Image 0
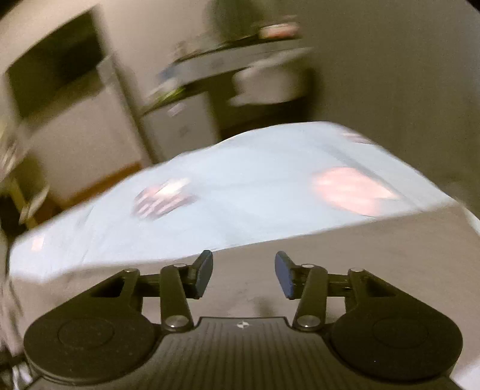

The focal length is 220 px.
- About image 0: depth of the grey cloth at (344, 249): 250 millimeters
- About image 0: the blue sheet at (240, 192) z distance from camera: 396 millimeters
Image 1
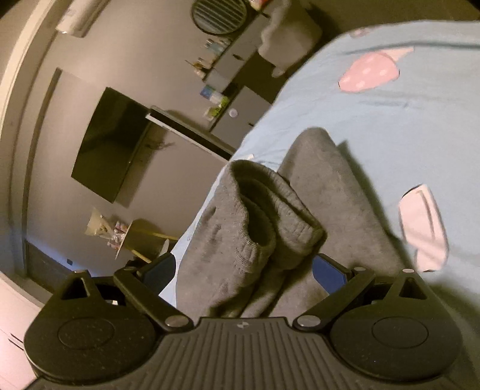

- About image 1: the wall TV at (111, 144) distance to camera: 1752 millimeters
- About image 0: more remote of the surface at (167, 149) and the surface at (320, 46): the surface at (167, 149)
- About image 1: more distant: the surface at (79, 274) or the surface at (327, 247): the surface at (327, 247)
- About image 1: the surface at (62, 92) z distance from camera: 1425 millimeters
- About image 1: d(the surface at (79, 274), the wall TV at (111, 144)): 2102 millimeters
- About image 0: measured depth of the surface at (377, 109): 939 millimeters
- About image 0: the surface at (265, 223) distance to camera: 330 millimeters
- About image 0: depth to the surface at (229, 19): 1330 millimeters
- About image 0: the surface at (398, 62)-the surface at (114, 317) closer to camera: the surface at (114, 317)
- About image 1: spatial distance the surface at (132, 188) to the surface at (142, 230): 441 millimeters
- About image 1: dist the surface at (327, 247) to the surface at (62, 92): 2425 millimeters
